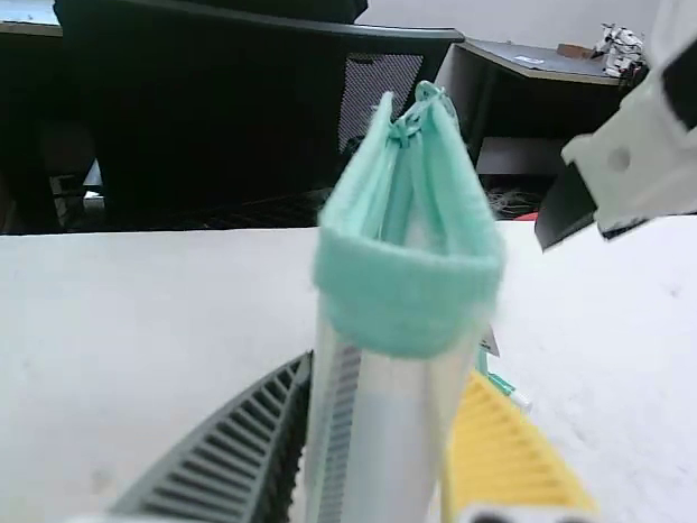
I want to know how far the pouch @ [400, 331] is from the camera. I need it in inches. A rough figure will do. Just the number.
4

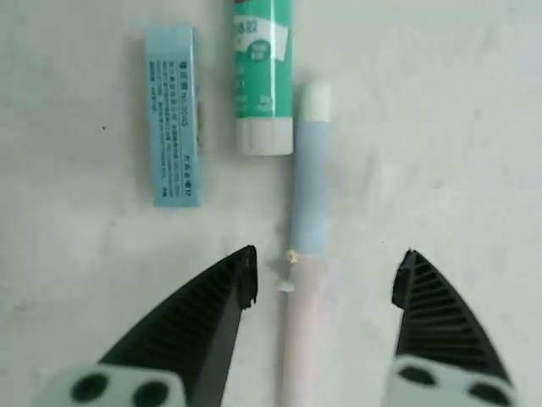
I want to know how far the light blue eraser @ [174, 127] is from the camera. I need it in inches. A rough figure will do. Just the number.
6

